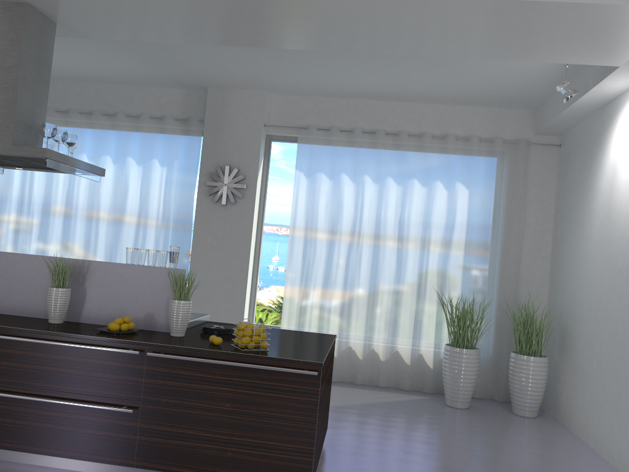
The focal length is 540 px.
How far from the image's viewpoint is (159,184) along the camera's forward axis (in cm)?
694

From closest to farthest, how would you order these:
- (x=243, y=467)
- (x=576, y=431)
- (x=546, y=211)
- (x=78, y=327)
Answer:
(x=243, y=467), (x=78, y=327), (x=576, y=431), (x=546, y=211)

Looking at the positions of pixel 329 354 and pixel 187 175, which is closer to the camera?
pixel 329 354

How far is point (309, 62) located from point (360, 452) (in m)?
3.81

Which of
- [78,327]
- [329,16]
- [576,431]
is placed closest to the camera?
[78,327]

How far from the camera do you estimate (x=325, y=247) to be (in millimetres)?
6673

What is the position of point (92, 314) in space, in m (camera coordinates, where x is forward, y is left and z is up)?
(3.89, 1.59, -0.56)

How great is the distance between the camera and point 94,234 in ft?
23.1

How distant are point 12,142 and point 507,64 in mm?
4387

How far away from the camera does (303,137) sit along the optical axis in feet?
22.4

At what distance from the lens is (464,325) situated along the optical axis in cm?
595

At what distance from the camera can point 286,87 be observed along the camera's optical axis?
661 cm

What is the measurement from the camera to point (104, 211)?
7018 mm

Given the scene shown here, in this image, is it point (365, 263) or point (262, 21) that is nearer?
point (262, 21)

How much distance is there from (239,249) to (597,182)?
4019 millimetres

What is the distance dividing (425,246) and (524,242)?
118 centimetres

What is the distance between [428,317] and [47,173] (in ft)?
17.1

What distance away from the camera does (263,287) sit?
6.97m

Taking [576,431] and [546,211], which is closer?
[576,431]

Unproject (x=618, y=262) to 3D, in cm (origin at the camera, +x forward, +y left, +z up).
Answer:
(470, -263, -23)

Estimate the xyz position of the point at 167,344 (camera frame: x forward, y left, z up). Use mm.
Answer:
(3359, 907, -669)

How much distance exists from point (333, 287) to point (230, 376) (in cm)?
349

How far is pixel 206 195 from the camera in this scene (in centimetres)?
682
